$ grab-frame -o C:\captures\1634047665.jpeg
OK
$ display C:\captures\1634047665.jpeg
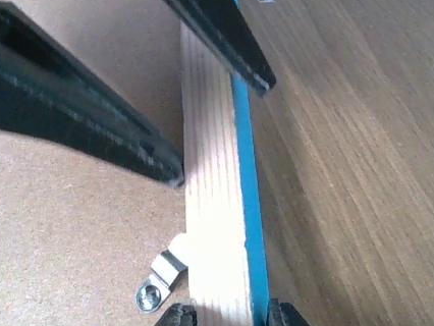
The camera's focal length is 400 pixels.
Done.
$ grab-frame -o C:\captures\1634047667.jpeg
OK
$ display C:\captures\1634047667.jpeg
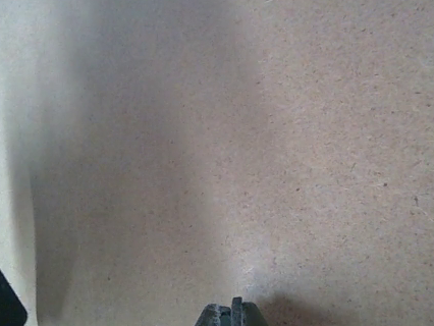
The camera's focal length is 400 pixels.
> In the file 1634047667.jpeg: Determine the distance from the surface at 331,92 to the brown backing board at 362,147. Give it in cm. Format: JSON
{"value_cm": 1.6}
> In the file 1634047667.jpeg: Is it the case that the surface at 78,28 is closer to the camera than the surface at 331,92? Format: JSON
{"value": false}
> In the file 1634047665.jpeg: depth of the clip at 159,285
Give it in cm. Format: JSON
{"value_cm": 10.7}
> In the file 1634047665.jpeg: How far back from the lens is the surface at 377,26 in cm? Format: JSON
{"value_cm": 12.4}
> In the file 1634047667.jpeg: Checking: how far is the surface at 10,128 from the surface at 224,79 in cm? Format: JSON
{"value_cm": 13.0}
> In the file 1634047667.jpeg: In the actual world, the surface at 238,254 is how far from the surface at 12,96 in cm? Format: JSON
{"value_cm": 15.8}
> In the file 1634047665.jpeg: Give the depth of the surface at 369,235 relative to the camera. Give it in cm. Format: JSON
{"value_cm": 10.1}
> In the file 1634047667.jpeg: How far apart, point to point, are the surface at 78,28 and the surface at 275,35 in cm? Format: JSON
{"value_cm": 10.1}
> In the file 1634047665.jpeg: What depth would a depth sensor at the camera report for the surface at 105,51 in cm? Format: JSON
{"value_cm": 15.5}
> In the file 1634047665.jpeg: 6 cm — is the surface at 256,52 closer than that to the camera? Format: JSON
{"value": false}
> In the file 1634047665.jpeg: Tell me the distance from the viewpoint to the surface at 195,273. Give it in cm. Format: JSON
{"value_cm": 9.2}
